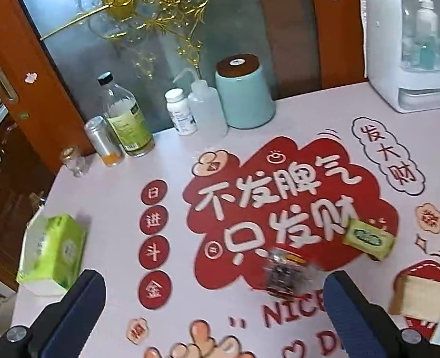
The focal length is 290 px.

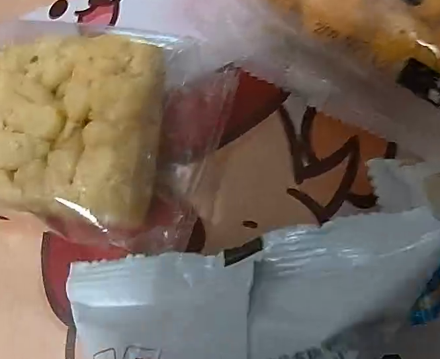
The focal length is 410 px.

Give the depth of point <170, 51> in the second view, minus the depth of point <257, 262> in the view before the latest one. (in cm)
-25.4 centimeters.

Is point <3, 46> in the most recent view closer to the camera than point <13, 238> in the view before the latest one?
Yes.

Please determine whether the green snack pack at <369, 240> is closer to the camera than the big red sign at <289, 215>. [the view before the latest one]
Yes.

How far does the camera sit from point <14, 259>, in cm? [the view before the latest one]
116.8 centimeters.

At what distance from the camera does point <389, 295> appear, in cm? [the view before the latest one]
31.0 centimeters.

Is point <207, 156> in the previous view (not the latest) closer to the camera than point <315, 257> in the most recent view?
No.

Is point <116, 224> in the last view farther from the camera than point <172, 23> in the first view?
No.

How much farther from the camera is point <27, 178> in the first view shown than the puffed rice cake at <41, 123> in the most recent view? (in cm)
131.8 centimeters.

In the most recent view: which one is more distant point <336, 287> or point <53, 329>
Point <53, 329>.

